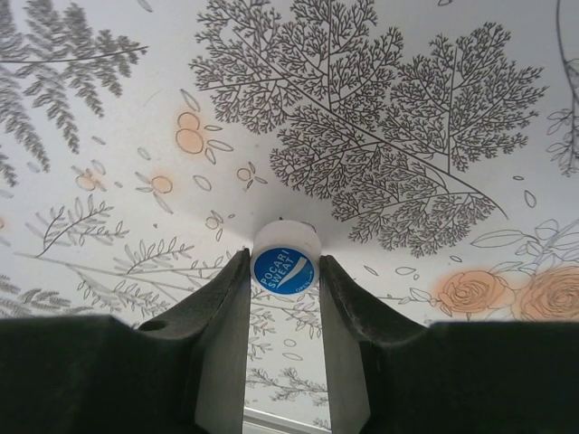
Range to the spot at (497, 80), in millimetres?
approx. 119 millimetres
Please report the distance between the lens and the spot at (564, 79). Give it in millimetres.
approx. 117 millimetres
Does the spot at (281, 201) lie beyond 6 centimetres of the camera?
yes
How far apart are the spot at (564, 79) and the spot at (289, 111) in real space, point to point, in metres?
approx. 0.092 metres
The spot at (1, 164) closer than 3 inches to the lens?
no
